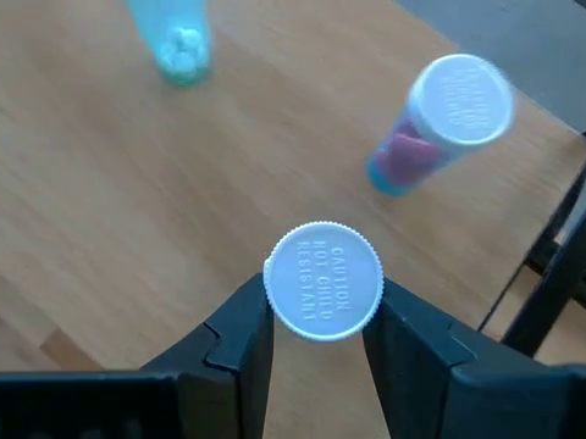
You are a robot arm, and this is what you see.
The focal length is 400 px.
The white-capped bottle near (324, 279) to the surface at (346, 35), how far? About 0.135 meters.
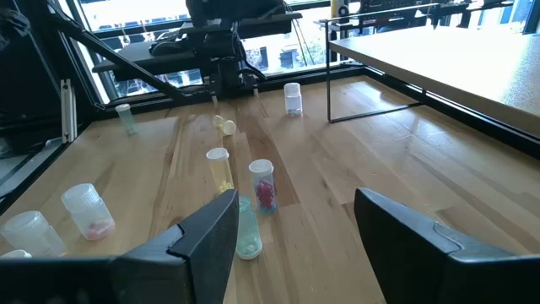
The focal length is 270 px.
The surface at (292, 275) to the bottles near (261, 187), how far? About 0.098 meters.
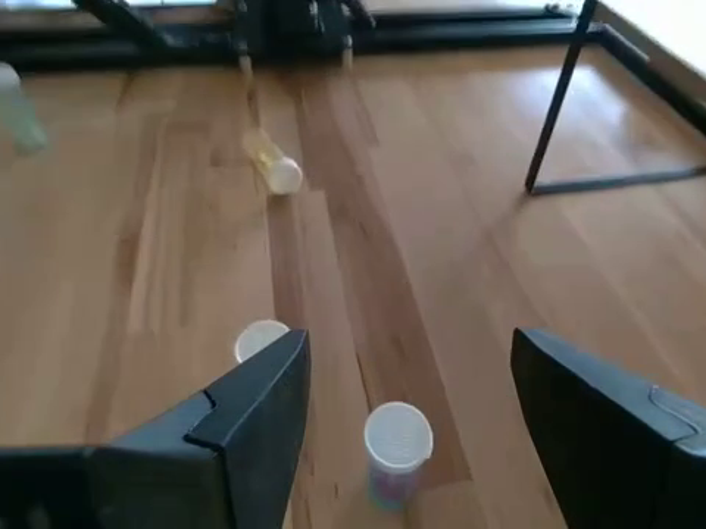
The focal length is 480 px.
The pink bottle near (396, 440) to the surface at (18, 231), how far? About 0.314 meters.
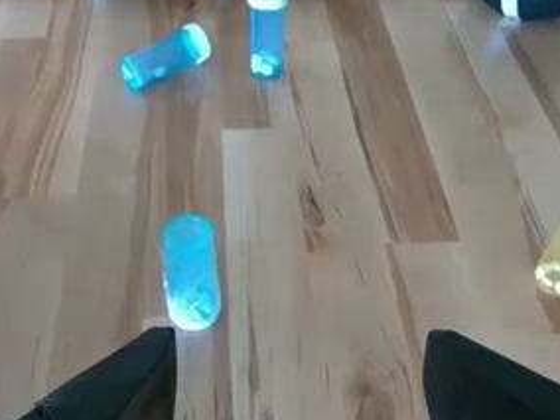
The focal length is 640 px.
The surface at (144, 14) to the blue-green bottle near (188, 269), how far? About 0.295 meters.
